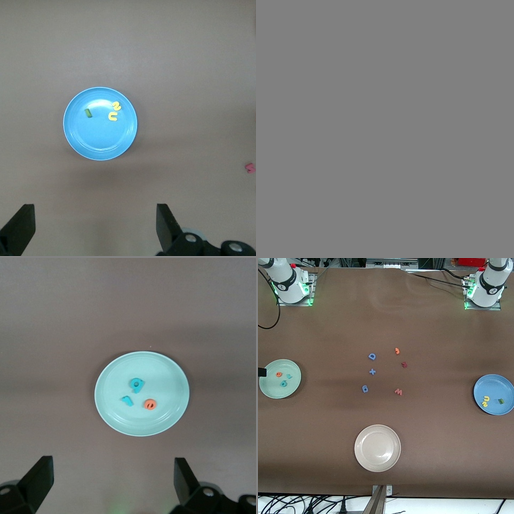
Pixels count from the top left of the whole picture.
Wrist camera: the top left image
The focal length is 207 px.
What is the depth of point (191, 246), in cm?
9.8
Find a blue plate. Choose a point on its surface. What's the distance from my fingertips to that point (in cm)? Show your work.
Where the fingertips would meet: at (96, 208), depth: about 16.4 cm
Blue plate: at (98, 143), depth: about 57.3 cm
Ahead = object depth - fingertip depth = 57.3 - 16.4 = 40.9 cm
Right of the fingertips: about -2.1 cm
Down from the fingertips: about -2.7 cm
Total distance = sqrt(ahead^2 + right^2 + down^2) = sqrt(40.9^2 + (-2.1)^2 + (-2.7)^2) = 41.0 cm
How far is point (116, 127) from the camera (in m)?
0.57
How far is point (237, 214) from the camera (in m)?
0.60
